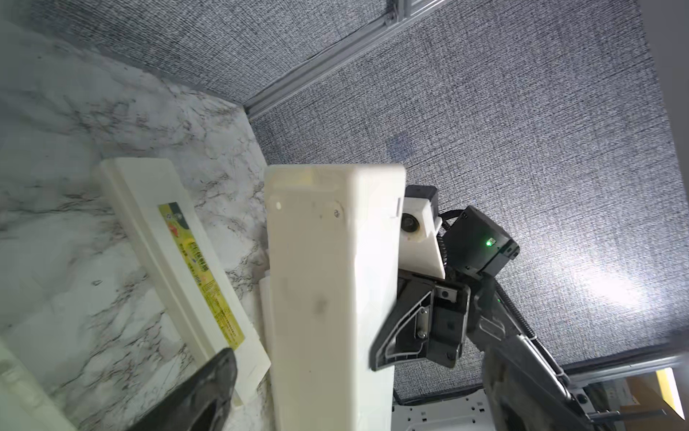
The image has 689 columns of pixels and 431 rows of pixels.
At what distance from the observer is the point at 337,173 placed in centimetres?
12.0

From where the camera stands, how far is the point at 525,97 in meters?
0.561

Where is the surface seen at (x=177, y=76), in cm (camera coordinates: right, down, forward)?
(-31.0, -24.3, 47.3)

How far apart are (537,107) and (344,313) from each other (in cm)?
68.3

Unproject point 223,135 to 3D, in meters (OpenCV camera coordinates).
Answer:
(-0.257, -0.160, 0.536)

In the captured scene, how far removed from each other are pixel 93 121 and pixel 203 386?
0.390 m

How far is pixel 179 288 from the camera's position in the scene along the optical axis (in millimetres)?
309

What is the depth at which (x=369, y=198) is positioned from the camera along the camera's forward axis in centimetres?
12.8

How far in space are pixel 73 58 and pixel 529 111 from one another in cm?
81.0

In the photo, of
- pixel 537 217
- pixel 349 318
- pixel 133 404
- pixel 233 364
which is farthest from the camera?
pixel 537 217

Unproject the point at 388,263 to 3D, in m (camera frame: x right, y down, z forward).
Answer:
(0.030, 0.030, 0.162)

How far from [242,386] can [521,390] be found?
366 mm

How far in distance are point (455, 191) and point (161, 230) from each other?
0.616 metres

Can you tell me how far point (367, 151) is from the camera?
2.196 ft

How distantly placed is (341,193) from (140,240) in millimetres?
307

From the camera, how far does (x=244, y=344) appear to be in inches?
14.32

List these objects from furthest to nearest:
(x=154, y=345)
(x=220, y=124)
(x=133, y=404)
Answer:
(x=220, y=124) > (x=154, y=345) > (x=133, y=404)

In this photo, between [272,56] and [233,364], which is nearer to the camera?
[233,364]

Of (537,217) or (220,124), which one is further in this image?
(537,217)

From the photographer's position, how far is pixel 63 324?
0.754 ft

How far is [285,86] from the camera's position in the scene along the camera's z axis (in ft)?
2.185

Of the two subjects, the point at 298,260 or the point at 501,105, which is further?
the point at 501,105

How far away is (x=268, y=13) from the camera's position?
459mm
